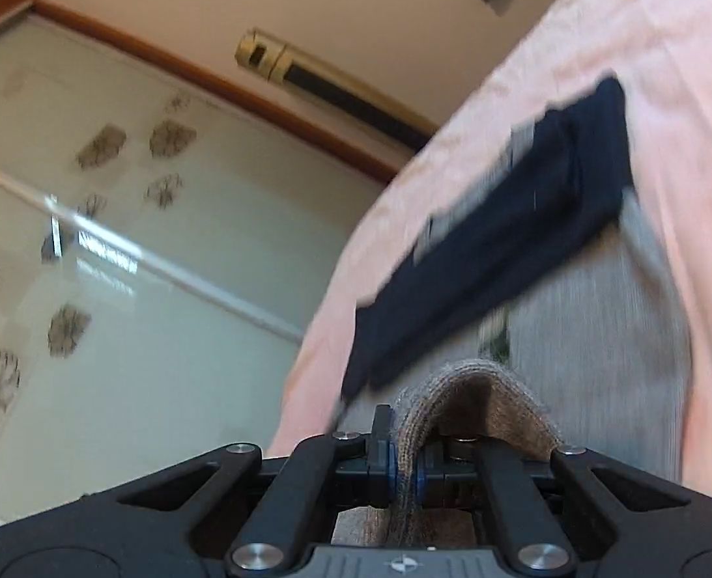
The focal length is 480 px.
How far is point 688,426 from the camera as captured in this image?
0.468 ft

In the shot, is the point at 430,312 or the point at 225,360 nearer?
the point at 430,312

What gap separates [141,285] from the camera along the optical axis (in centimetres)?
114.3

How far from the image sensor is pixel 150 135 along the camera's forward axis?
1.424 m

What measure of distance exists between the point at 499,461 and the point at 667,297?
14.2cm

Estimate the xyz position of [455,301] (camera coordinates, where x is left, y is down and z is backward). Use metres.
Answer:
(-0.078, 0.010, -0.377)

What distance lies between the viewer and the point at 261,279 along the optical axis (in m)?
1.332

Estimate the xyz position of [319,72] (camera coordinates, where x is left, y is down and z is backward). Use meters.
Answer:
(0.114, -0.620, -1.296)

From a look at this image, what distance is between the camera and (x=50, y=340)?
3.171 feet

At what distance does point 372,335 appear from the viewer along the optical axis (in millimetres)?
525

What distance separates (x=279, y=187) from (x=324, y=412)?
3.564ft

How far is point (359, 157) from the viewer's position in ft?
5.651

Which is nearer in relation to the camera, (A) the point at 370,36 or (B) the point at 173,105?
(A) the point at 370,36

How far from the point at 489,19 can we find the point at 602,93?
1.140m

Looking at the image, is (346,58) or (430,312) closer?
(430,312)

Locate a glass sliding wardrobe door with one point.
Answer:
[83, 230]

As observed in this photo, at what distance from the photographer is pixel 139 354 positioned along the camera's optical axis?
105.2cm

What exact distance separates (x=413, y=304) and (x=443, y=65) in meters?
1.174
